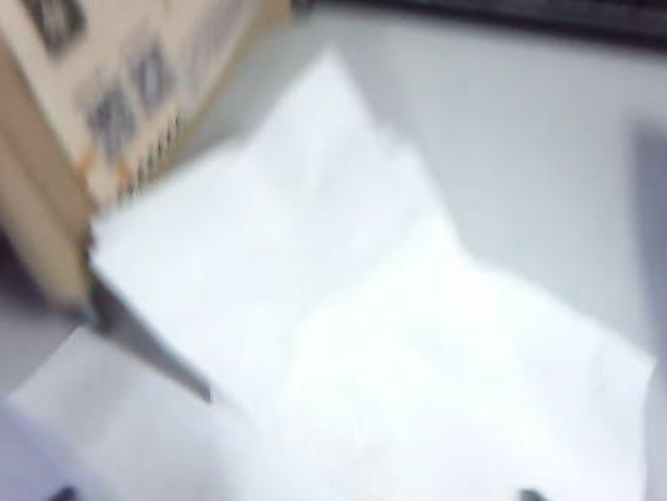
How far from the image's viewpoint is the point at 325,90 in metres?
0.213

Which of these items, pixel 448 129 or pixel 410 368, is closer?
pixel 410 368

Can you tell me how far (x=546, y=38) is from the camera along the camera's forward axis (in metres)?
0.365

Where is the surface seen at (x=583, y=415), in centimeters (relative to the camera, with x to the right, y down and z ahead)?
(7.5, 5.0, 21.5)

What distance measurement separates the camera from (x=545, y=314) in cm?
23.8

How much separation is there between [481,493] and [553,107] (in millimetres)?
199

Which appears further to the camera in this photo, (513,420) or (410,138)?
(410,138)

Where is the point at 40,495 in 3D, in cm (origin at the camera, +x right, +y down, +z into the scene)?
(-6.6, 5.5, 16.8)

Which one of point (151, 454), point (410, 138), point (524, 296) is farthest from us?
point (410, 138)

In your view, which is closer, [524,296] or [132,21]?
[132,21]

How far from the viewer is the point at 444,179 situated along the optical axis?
0.274 metres

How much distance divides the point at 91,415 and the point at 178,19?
0.115 m

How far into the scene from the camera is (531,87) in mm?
332

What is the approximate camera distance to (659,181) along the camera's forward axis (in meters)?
0.309

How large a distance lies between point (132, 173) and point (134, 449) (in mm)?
74

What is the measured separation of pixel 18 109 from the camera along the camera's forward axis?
0.160 m

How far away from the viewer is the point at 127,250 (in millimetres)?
180

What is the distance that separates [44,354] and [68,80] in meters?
0.070

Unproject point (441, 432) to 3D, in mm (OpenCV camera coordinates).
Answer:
(30, 50, 199)

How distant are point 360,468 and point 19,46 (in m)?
0.129

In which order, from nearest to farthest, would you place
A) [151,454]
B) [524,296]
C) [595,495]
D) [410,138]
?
[151,454] < [595,495] < [524,296] < [410,138]

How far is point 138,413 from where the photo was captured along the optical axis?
0.185 meters
